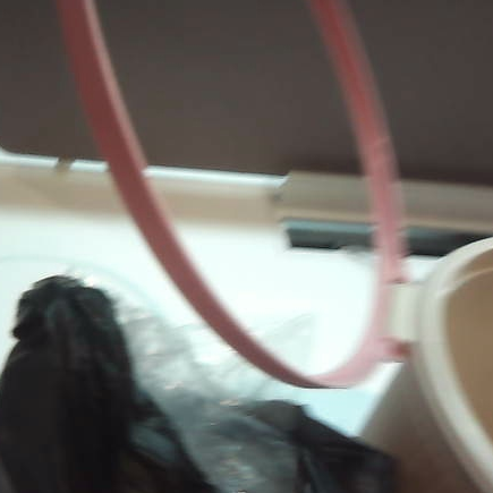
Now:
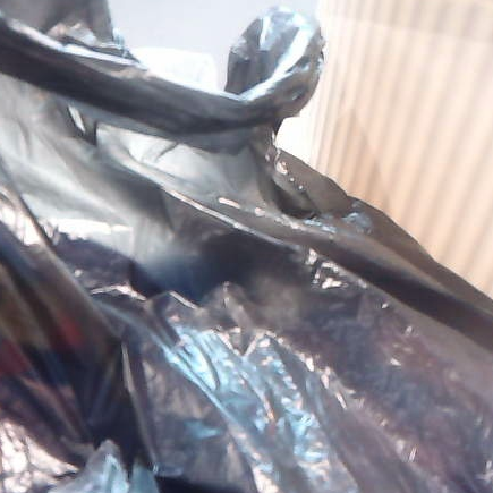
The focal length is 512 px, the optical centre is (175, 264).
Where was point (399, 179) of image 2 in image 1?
out of view
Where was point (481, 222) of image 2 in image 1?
out of view
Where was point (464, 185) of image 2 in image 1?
out of view
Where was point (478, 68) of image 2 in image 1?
out of view
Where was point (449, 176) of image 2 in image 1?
out of view
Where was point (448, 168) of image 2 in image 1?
out of view
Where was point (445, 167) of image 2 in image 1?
out of view
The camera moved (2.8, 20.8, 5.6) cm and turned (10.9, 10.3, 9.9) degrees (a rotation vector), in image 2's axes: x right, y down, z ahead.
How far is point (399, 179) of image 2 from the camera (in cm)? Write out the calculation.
Match in image 1: out of view, so can't triangulate
Estimated depth ≈ 20.4 cm
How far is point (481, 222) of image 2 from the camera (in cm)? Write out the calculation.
Match in image 1: out of view, so can't triangulate
Estimated depth ≈ 18.7 cm
